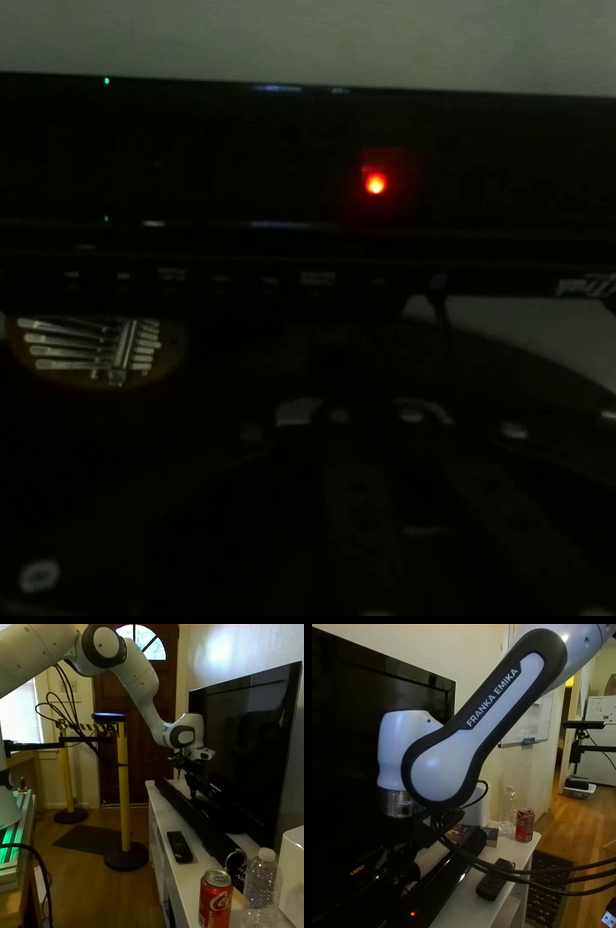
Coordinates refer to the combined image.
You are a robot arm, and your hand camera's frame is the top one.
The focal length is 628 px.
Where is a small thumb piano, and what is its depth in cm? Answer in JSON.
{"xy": [97, 351], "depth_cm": 23.9}
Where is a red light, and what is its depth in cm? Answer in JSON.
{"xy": [376, 184], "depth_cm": 16.6}
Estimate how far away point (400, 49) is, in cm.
21.9
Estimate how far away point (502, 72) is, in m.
0.223
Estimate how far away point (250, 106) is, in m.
0.175
